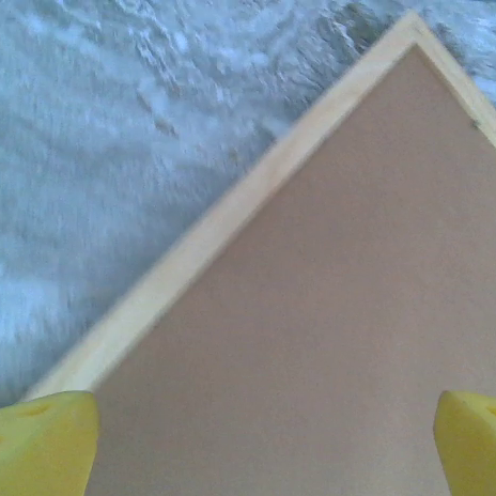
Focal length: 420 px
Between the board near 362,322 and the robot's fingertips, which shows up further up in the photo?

the board near 362,322

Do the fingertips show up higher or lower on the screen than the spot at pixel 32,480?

higher

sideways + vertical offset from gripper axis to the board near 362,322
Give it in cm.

right: 5.0, then down: 5.2

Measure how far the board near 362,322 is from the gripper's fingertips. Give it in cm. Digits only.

13.3

